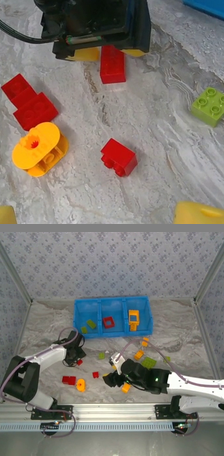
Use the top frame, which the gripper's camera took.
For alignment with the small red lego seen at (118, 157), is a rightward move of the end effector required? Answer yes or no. yes
